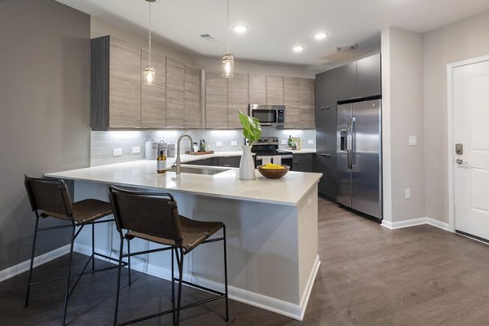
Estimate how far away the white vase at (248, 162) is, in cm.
240.8
